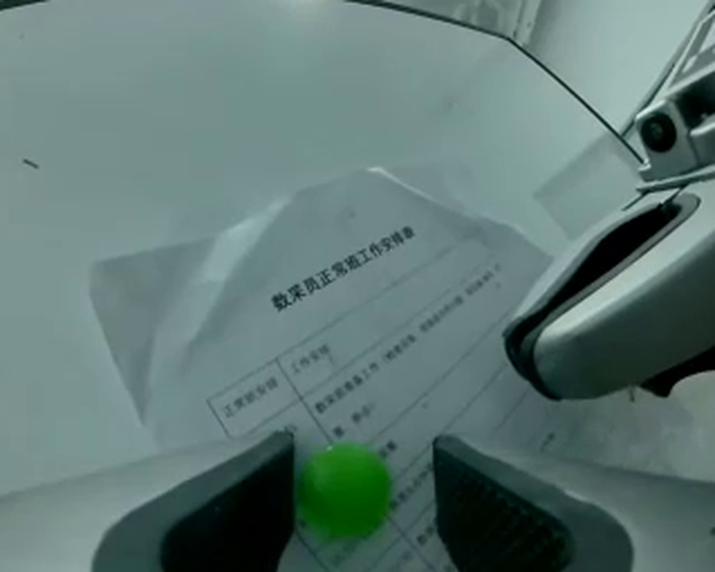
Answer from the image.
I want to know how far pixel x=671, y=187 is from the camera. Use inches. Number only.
4.3
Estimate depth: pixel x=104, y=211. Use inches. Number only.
4.8
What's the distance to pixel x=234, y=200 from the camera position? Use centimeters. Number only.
14.6
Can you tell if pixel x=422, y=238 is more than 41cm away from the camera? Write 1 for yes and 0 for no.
0
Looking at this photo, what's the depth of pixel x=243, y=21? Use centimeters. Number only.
24.4
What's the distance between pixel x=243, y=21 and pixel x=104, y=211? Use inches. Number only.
9.3
